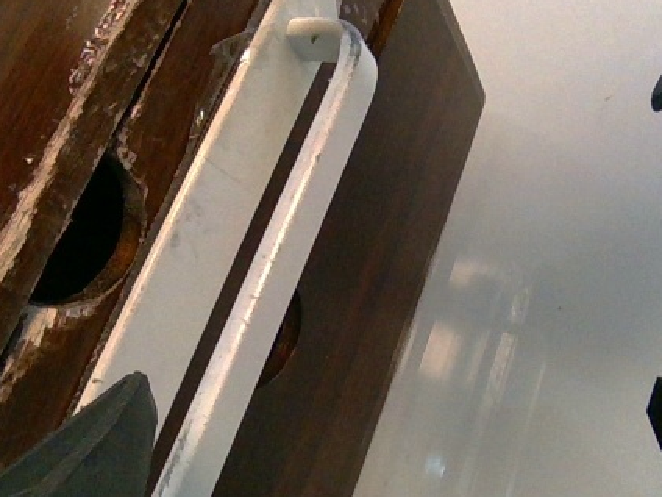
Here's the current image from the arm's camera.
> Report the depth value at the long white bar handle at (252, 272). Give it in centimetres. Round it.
16 centimetres
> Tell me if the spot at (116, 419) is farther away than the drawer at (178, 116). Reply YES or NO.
NO
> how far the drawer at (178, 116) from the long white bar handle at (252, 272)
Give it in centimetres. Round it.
5 centimetres
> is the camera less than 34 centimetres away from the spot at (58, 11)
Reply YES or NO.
YES
